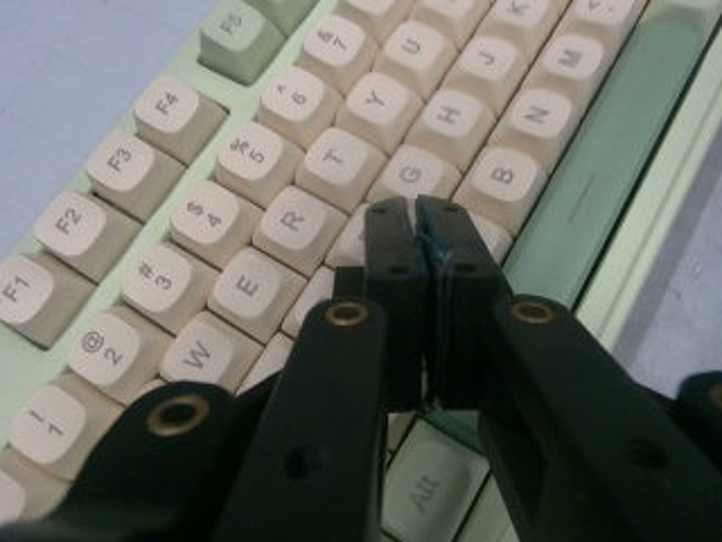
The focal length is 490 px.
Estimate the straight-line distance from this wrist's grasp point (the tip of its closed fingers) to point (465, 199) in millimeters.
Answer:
20

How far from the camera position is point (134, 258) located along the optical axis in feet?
0.405

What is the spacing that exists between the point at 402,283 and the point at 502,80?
0.071 meters

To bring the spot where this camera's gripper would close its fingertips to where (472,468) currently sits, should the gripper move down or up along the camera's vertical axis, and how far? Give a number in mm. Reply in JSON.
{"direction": "down", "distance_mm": 44}

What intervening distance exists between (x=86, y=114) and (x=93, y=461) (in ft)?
0.553

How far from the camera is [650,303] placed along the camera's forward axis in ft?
0.408

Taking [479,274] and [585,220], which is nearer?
[479,274]

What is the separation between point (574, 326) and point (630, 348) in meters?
0.062

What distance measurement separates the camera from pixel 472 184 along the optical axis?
114mm

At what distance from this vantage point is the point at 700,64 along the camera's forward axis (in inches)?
4.82

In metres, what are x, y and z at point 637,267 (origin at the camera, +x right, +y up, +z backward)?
(0.064, 0.001, -0.109)

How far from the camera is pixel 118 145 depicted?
0.411ft

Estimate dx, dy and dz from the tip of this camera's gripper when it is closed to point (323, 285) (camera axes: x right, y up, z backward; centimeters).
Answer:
(-1.9, -0.8, -0.5)

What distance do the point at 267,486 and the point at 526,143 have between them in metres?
0.097

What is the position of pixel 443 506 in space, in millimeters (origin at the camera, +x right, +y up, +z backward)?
(16, -45, -93)

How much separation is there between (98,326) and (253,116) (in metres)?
0.063

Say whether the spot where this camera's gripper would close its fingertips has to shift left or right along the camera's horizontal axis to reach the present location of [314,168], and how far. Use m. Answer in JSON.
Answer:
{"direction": "left", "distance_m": 0.021}

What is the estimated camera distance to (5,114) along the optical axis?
0.194m

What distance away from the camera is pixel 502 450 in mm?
74

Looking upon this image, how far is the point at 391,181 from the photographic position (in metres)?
0.117

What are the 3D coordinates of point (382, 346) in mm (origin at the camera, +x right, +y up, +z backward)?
(3, -11, -70)

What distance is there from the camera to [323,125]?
127 mm

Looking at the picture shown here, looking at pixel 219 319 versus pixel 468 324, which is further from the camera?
pixel 219 319

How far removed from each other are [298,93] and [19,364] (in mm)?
95

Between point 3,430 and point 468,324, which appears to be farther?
point 3,430
